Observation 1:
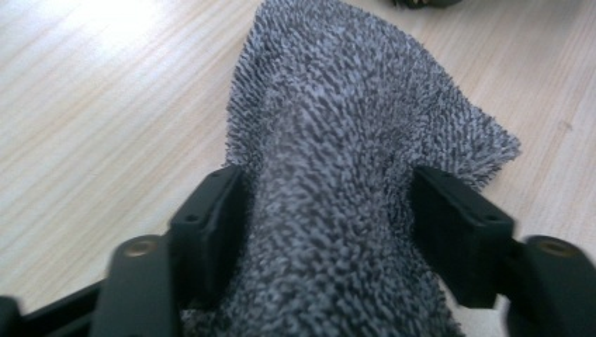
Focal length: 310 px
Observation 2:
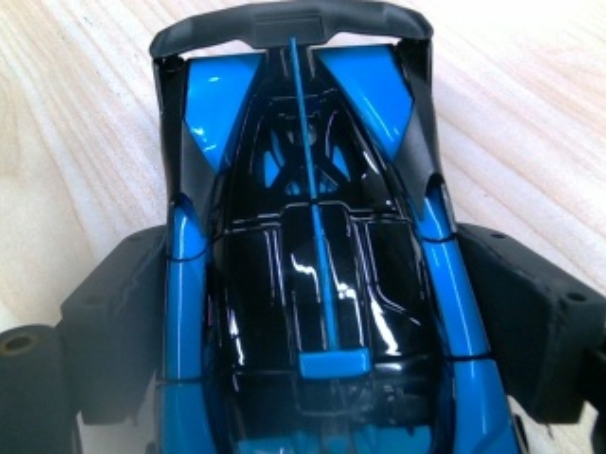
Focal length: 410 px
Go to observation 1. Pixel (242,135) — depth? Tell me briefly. Close to 10.2 centimeters.
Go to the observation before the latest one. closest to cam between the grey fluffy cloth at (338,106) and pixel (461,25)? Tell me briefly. Should be the grey fluffy cloth at (338,106).
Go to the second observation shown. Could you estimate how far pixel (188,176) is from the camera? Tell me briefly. Pixel (188,176) sits about 8.1 centimeters away.
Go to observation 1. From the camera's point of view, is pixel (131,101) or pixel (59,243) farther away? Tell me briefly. I think pixel (131,101).
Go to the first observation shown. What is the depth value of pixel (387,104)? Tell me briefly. Roughly 9.4 centimeters from the viewpoint.
